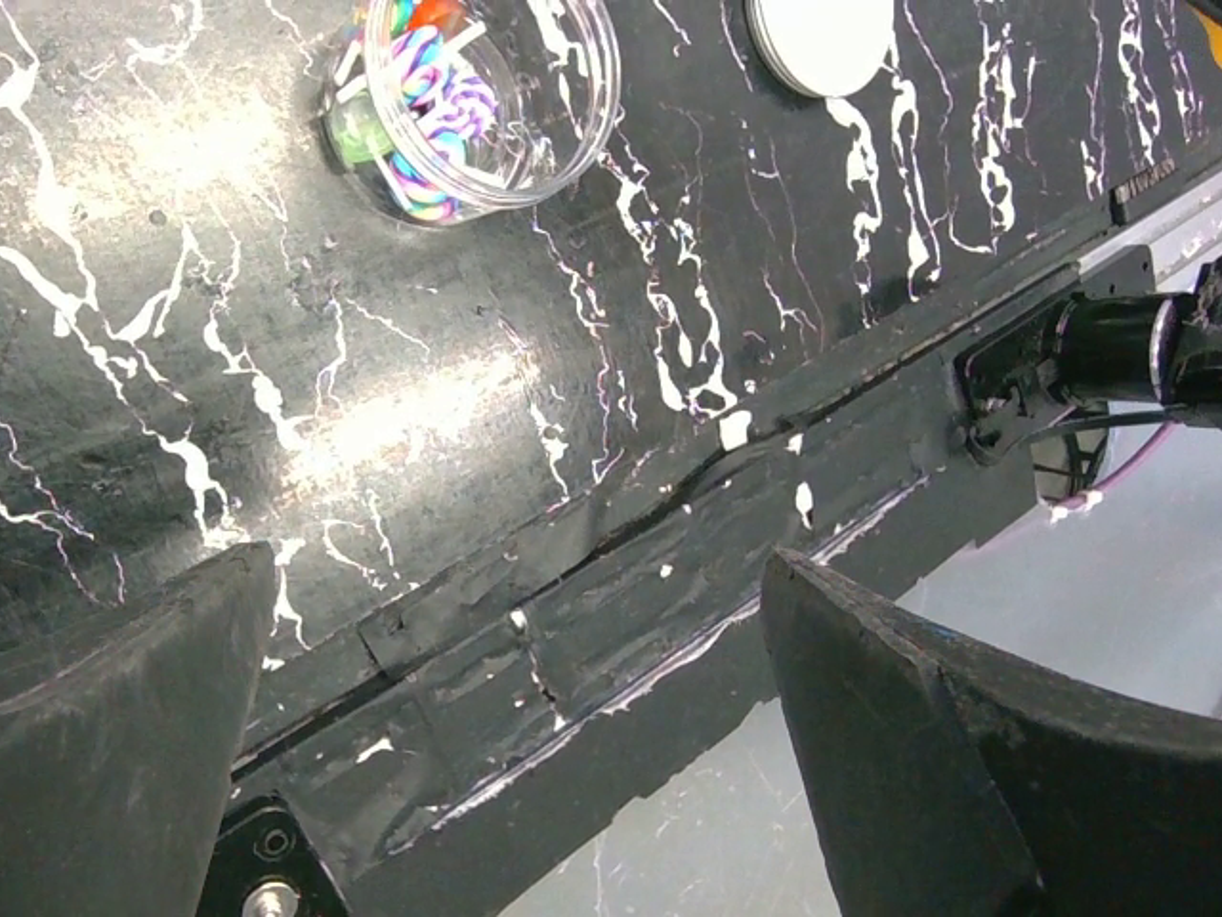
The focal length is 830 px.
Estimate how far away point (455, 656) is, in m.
0.34
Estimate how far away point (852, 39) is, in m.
0.39
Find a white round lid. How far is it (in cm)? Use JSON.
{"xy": [802, 56], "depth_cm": 37.5}
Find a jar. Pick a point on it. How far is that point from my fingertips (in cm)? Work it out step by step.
Where the fingertips would meet: pixel (514, 565), depth ≈ 14.9 cm
Jar: pixel (472, 96), depth ≈ 30.2 cm
Ahead = object depth - fingertip depth = 30.2 - 14.9 = 15.3 cm
Right of the fingertips ≈ -1.8 cm
Down from the fingertips ≈ -15.4 cm
Total distance = √(ahead² + right² + down²) = √(15.3² + (-1.8)² + (-15.4)²) = 21.8 cm
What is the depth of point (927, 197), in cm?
43.7
